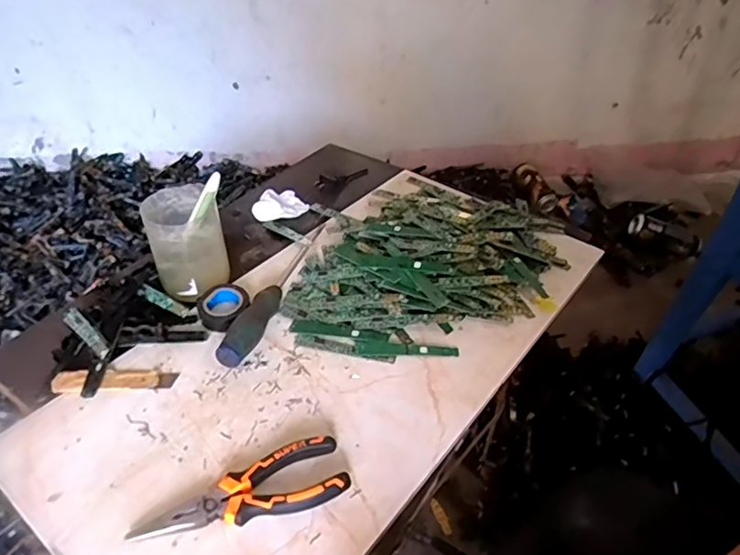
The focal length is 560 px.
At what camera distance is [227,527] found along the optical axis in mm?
401

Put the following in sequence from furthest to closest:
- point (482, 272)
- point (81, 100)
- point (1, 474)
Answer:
point (81, 100), point (482, 272), point (1, 474)

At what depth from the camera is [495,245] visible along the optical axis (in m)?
0.607

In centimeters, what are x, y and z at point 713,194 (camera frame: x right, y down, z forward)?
(75.5, -18.2, 121.9)

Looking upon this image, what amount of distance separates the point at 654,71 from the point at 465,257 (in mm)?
837

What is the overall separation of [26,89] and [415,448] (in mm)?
1281

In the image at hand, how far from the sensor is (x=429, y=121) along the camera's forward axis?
1.333m

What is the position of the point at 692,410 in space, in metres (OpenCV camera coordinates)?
(0.480, 0.198, 0.826)

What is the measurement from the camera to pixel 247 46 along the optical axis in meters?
1.239

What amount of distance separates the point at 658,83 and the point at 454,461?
86.8cm

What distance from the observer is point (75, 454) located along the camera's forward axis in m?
0.440

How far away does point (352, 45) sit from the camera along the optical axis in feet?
4.041

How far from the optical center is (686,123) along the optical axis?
117.3 cm

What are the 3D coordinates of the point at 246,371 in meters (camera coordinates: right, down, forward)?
(-0.114, 0.087, 0.514)

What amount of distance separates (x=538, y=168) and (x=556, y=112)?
5.37 inches

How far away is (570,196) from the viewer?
128.1 cm

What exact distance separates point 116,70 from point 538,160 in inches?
39.09

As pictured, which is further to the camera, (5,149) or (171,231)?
(5,149)

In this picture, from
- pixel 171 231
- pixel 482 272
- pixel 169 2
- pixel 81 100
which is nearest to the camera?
pixel 171 231

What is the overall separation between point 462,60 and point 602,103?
31.9 centimetres

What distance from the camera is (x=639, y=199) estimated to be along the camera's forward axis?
121.4 cm

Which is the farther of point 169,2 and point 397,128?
point 397,128

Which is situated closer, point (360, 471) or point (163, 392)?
point (360, 471)
